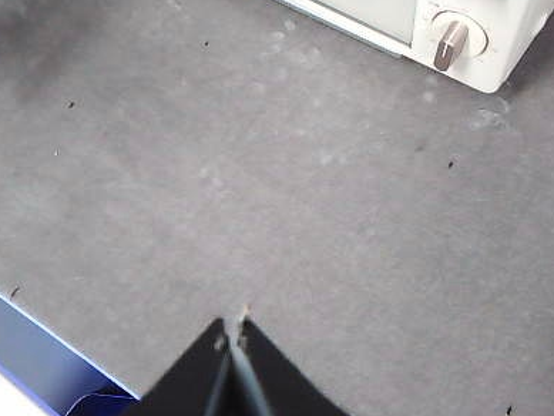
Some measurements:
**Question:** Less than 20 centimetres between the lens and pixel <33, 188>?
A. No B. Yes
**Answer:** A.

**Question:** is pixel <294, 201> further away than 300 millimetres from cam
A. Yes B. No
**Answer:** A.

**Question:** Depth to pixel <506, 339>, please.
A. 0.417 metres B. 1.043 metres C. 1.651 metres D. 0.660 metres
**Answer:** A.

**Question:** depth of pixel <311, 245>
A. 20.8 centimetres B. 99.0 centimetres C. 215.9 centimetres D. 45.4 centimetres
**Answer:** D.

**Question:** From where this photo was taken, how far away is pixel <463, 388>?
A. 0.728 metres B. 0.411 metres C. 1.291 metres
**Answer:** B.

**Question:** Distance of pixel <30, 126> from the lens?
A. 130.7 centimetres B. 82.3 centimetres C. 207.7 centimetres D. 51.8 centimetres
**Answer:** D.

